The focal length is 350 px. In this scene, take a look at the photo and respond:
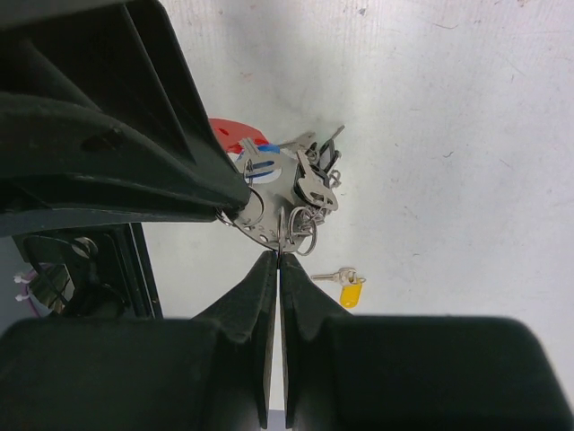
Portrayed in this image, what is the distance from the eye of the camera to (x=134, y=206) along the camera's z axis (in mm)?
111

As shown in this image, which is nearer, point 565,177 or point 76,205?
point 76,205

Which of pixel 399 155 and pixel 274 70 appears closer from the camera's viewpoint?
pixel 274 70

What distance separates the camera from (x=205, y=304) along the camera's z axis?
1.513 feet

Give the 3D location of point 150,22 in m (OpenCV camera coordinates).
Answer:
(-0.043, -0.061, 0.112)

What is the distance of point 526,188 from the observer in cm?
35.5

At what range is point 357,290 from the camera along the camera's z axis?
0.43 metres

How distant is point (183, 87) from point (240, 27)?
201mm

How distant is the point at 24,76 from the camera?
0.06m

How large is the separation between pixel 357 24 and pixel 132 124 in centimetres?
25.1

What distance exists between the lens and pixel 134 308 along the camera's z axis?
456 millimetres

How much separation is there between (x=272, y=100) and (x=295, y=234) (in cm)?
19.8

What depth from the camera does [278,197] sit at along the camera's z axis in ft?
0.55

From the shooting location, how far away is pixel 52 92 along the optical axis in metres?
0.07

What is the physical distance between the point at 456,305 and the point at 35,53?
48.2 centimetres

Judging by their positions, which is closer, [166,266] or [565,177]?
[565,177]

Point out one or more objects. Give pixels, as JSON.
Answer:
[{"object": "keyring", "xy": [234, 135]}]

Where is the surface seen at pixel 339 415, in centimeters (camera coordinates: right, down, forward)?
(0.5, 2.0, 3.5)
